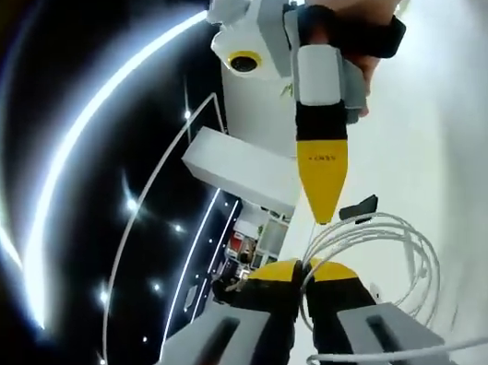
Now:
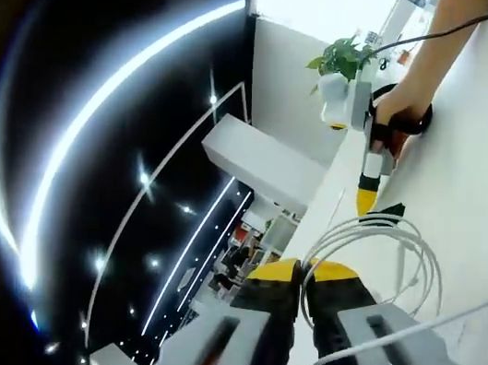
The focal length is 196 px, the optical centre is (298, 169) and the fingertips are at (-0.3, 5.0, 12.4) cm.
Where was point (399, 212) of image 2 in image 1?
[374, 204]
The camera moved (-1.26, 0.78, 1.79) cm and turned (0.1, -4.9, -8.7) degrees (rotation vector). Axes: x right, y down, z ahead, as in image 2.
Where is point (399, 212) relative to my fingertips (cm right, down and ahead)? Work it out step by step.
In image 1: (374, 204)
Lens distortion: too large to triangulate
Depth ≈ 19.9 cm
Right of the camera ≈ 11.7 cm
Down from the camera ≈ 5.0 cm
From the fingertips = (right, down, depth) - fingertips = (11.7, 5.0, 19.9) - (-0.3, 5.0, 12.4) = (12.0, 0.0, 7.5) cm
Would the fingertips close on that exact spot? no
